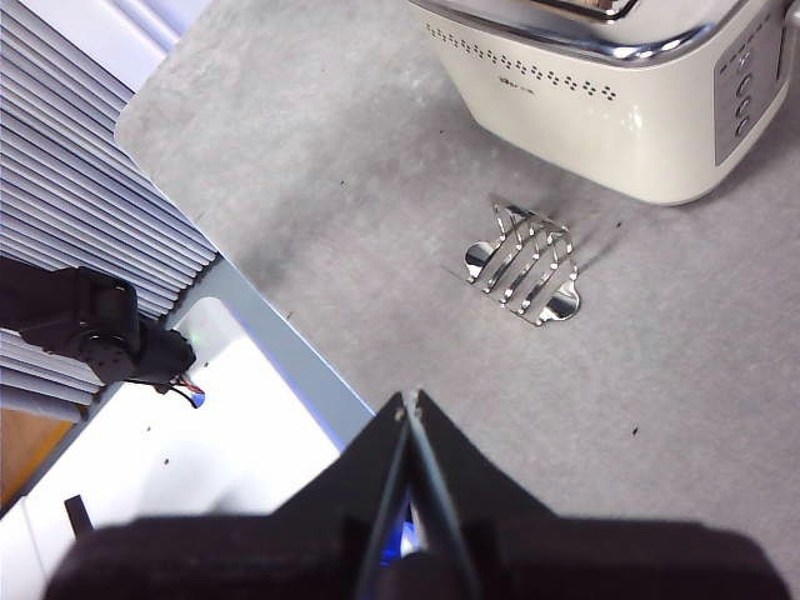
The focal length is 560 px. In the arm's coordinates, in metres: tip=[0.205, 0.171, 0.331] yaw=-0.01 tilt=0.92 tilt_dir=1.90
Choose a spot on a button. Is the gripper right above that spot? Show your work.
Button: pixel (745, 84)
Spot straight below the gripper: (591, 541)
Offset right in the picture ~ 0.137 m
Offset up in the picture ~ 0.242 m
Picture right, in the arm's axes = (cos(yaw), sin(yaw)) = (cos(-0.01), sin(-0.01)) = (1.000, -0.010)
Picture up, in the arm's axes = (-sin(yaw), cos(yaw)) = (0.010, 1.000)
Move = offset right * picture right + offset up * picture up = 0.137 * (1.000, -0.010) + 0.242 * (0.010, 1.000) = (0.139, 0.241) m
New position = tip + move = (0.205, 0.171) + (0.139, 0.241) = (0.344, 0.412) m
Distance to move = sqrt(0.139**2 + 0.241**2) = 0.278 m
Lined up (within 0.02 m)? 0.278 >= 0.02, so no
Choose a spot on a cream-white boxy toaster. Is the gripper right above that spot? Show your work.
Cream-white boxy toaster: pixel (645, 96)
Spot straight below the gripper: (591, 541)
Offset right in the picture ~ 0.077 m
Offset up in the picture ~ 0.221 m
Picture right, in the arm's axes = (cos(yaw), sin(yaw)) = (cos(-0.01), sin(-0.01)) = (1.000, -0.010)
Picture up, in the arm's axes = (-sin(yaw), cos(yaw)) = (0.010, 1.000)
Move = offset right * picture right + offset up * picture up = 0.077 * (1.000, -0.010) + 0.221 * (0.010, 1.000) = (0.079, 0.220) m
New position = tip + move = (0.205, 0.171) + (0.079, 0.220) = (0.284, 0.391) m
Distance to move = sqrt(0.079**2 + 0.220**2) = 0.234 m
Lined up (within 0.02 m)? 0.234 >= 0.02, so no
